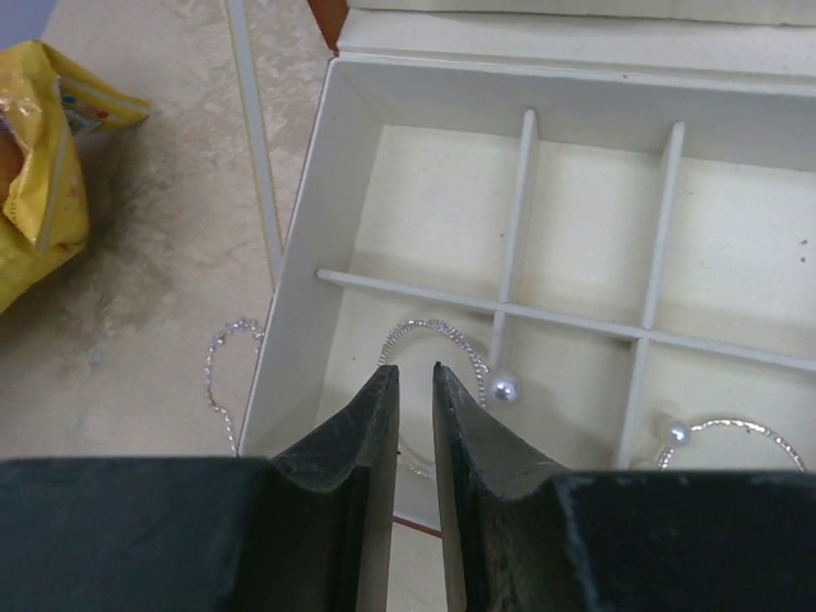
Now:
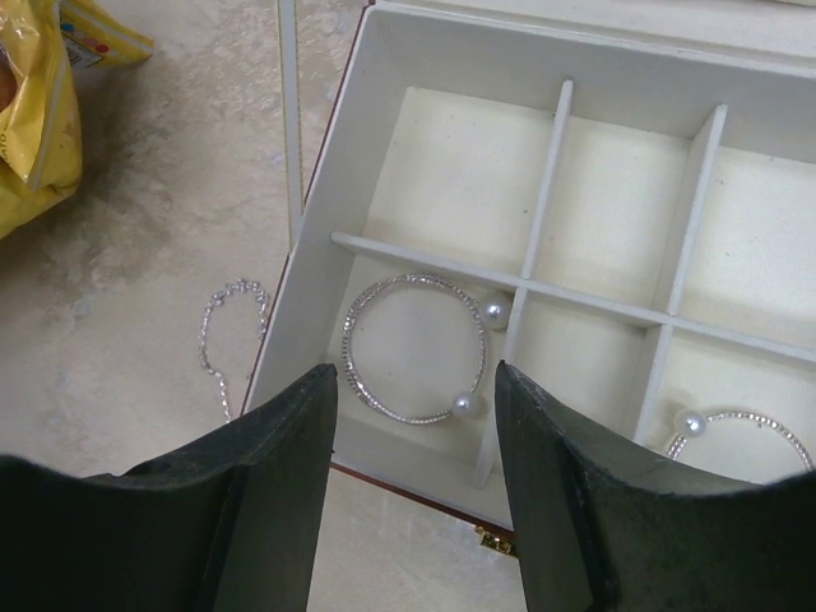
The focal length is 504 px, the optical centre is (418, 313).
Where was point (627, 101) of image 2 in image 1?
[588, 124]
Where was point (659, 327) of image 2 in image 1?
[637, 340]
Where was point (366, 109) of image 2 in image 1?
[340, 152]
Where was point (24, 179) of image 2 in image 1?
[33, 241]
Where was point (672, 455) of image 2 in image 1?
[663, 466]
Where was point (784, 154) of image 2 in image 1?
[749, 162]
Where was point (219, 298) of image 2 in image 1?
[221, 338]
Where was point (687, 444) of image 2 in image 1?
[675, 454]
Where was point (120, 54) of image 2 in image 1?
[119, 117]
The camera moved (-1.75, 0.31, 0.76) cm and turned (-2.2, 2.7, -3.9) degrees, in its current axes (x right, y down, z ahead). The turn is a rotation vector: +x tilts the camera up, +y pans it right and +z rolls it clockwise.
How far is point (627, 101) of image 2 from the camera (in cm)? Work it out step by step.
In image 1: (588, 124)
Lens distortion: small
Without the rotation = (588, 124) rotated by (2.2, -2.7, 3.9) degrees = (577, 116)
Shift in x = 577 − 627 = -50 px
Pixels from centre = 577 − 418 = 159 px
Depth = (focal length × move right − pixels from centre × move ahead) / shift = (504 × (-1.75) − 159 × 0.76) / (-50) = (-882 − 120.84) / (-50) = -1002.84 / (-50) = 20.1 cm
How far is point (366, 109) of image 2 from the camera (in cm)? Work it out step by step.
In image 1: (340, 152)
Lens distortion: small
Without the rotation = (340, 152) rotated by (2.2, -2.7, 3.9) degrees = (326, 123)
Shift in x = 326 − 366 = -40 px
Pixels from centre = 326 − 418 = -92 px
Depth = (focal length × move right − pixels from centre × move ahead) / shift = (504 × (-1.75) − (-92) × 0.76) / (-40) = (-882 − (-69.92)) / (-40) = -812.08 / (-40) = 20.3 cm
